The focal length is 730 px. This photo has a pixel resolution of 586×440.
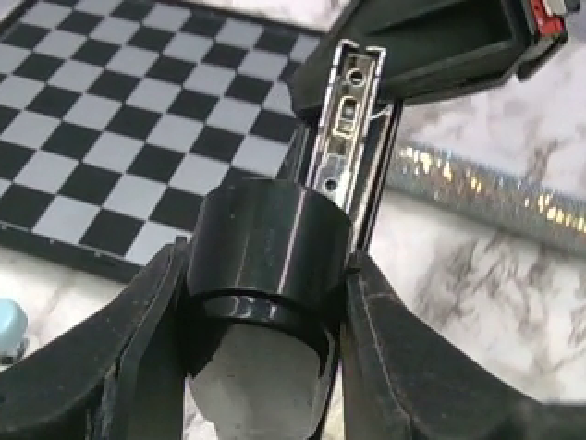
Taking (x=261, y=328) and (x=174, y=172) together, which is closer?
(x=261, y=328)

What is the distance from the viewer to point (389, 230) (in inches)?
21.41

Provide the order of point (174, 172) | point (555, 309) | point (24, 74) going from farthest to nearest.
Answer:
point (24, 74)
point (174, 172)
point (555, 309)

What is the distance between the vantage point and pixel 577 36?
2.484 ft

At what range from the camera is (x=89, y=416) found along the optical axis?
73 millimetres

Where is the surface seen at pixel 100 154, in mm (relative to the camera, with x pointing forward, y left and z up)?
(553, 147, 50)

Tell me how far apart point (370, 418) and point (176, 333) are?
0.131ft

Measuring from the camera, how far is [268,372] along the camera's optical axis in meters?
0.13

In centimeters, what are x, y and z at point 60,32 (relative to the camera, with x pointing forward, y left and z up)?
(65.1, 21.2, 17.1)

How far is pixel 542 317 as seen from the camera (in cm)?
50.0

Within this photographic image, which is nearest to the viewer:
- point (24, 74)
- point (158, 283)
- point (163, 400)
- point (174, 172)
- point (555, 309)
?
point (163, 400)

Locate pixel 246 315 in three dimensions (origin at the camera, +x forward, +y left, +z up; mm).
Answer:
(114, 7, -15)

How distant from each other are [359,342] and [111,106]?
0.53 metres

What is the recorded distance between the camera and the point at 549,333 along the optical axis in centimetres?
49.1

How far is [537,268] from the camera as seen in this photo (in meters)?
0.53

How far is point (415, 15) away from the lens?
25.3 centimetres

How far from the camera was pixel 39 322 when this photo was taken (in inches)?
18.88

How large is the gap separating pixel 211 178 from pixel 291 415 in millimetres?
405

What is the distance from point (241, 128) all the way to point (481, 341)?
245 millimetres

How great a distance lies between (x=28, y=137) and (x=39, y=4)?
0.19m

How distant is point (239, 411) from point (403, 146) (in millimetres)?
421

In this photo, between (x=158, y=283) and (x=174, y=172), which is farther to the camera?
(x=174, y=172)

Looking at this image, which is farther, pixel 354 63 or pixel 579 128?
pixel 579 128
